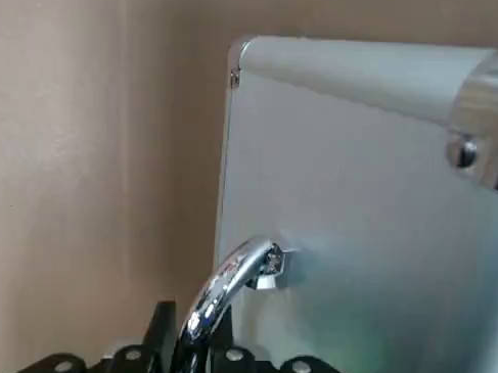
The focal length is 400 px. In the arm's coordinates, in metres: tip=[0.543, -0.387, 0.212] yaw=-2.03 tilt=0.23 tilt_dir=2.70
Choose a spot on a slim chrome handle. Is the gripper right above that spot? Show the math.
Slim chrome handle: at (217, 302)
Going straight down, the gripper lands at: (195, 323)
Gap right in the picture ≈ 0.008 m
Gap up in the picture ≈ 0.015 m
Picture right, in the arm's axes = (cos(yaw), sin(yaw)) = (cos(-2.03), sin(-2.03)) = (-0.443, -0.896)
Picture up, in the arm's axes = (-sin(yaw), cos(yaw)) = (0.896, -0.443)
Move = gap right * picture right + gap up * picture up = 0.008 * (-0.443, -0.896) + 0.015 * (0.896, -0.443) = (0.010, -0.014) m
Goal = tip + move = (0.543, -0.387) + (0.010, -0.014) = (0.553, -0.401) m
Length of the move = sqrt(0.010^2 + (-0.014)^2) = 0.017 m
Lined up (within 0.02 m)? 0.017 < 0.02, so yes
